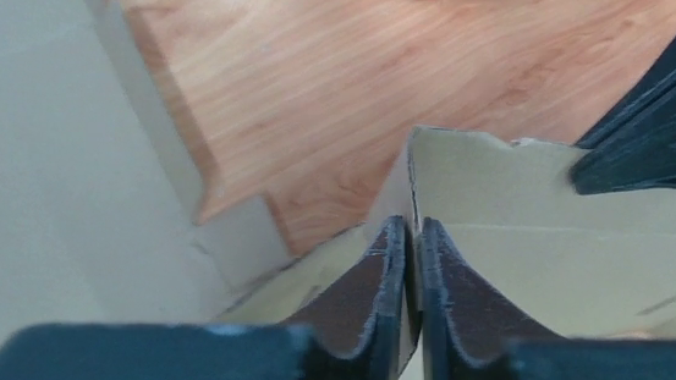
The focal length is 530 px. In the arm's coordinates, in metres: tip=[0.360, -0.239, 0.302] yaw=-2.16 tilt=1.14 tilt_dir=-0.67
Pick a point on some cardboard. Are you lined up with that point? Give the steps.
Cardboard: pixel (47, 180)
Spot straight below the gripper: (351, 273)
Offset right in the image ≈ -0.230 m
Offset up in the image ≈ 0.063 m
Image right, in the arm's axes = (cos(yaw), sin(yaw)) = (cos(-2.16), sin(-2.16)) = (-0.556, -0.831)
Image up, in the arm's axes = (-sin(yaw), cos(yaw)) = (0.831, -0.556)
Move = offset right × image right + offset up × image up = -0.230 × (-0.556, -0.831) + 0.063 × (0.831, -0.556) = (0.180, 0.156) m
Goal = tip + move = (0.360, -0.239) + (0.180, 0.156) = (0.540, -0.083) m
Distance to move = √(0.180² + 0.156²) = 0.238 m
Lined up (within 0.02 m)? 0.238 ≥ 0.02, so no
